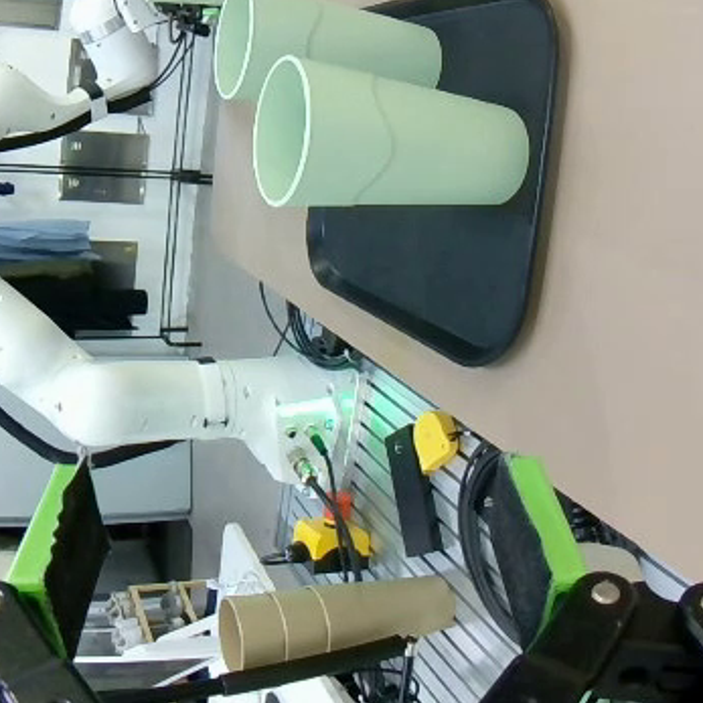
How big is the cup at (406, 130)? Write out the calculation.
Actual size ~ 17.1 cm
Edges: (254, 130), (525, 130)
Apparent size = 525 - 254 = 271 px
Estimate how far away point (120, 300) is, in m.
4.31
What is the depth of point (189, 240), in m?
4.45
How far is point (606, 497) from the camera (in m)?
0.37
